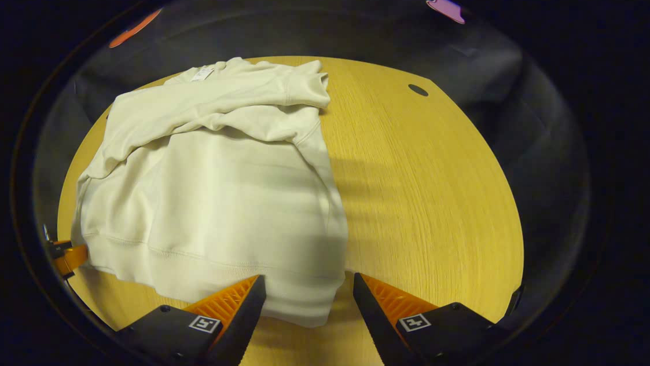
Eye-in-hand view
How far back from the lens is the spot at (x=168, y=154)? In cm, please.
14.0 centimeters.
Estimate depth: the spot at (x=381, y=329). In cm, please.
6.7 centimeters.
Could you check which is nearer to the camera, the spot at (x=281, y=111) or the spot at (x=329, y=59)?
The spot at (x=281, y=111).
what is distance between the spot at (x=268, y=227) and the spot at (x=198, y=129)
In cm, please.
15.3 centimeters.
